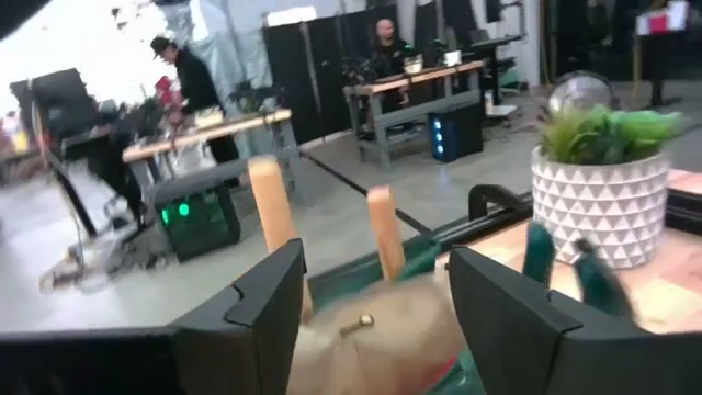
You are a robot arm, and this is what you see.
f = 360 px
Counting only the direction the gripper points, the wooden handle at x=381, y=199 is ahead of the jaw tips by twelve centimetres.
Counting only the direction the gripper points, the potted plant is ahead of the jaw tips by twenty-six centimetres.
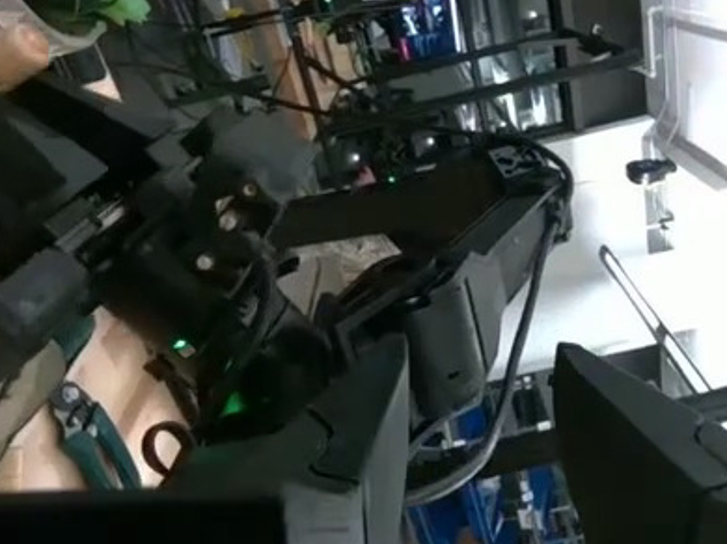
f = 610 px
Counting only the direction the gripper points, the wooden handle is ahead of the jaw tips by fourteen centimetres.
